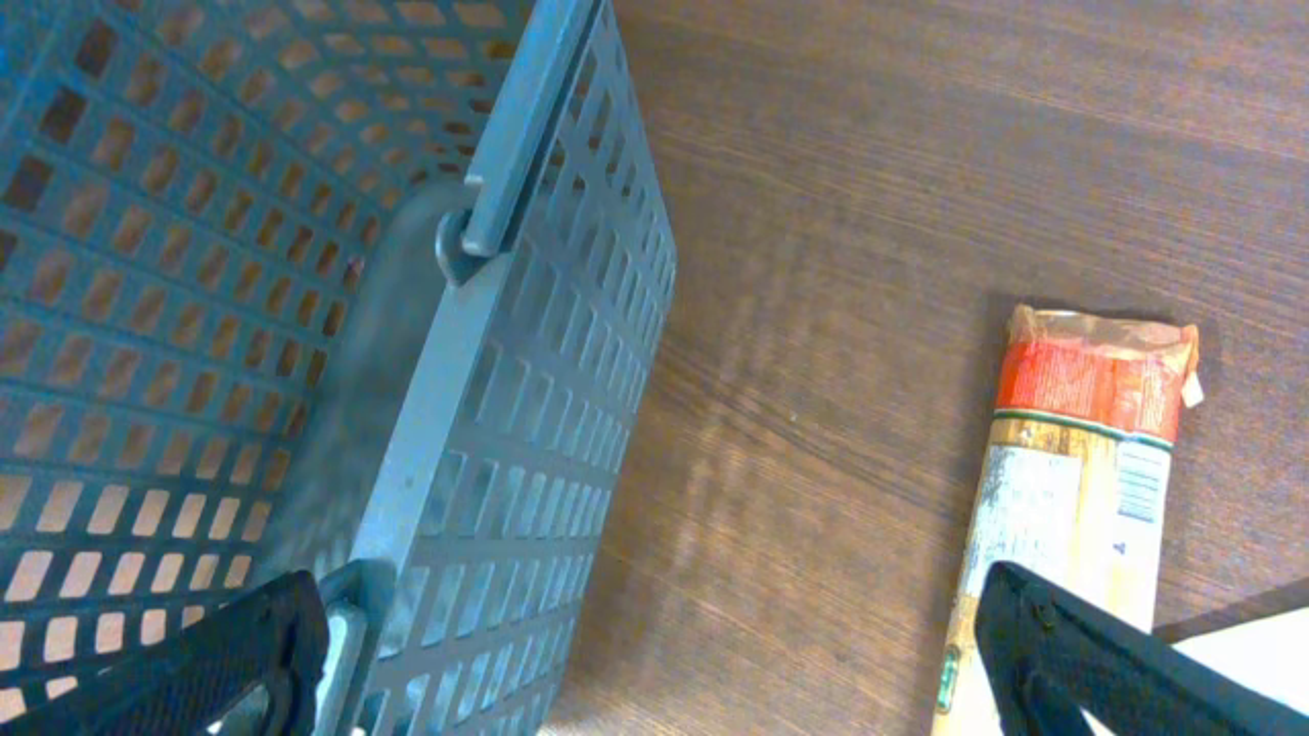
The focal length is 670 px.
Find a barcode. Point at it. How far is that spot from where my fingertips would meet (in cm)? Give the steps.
Where the fingertips would meet: pixel (649, 604), depth ≈ 9.5 cm
Barcode: pixel (1142, 461), depth ≈ 32.9 cm
Ahead = object depth - fingertip depth = 32.9 - 9.5 = 23.4 cm
Right of the fingertips ≈ 24.4 cm
Down from the fingertips ≈ 1.2 cm
Straight-line distance = √(ahead² + right² + down²) = √(23.4² + 24.4² + 1.2²) = 33.8 cm
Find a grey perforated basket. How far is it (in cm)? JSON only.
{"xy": [338, 262], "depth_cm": 46.2}
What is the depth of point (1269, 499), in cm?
33.7
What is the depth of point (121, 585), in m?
0.367
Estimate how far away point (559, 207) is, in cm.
21.4
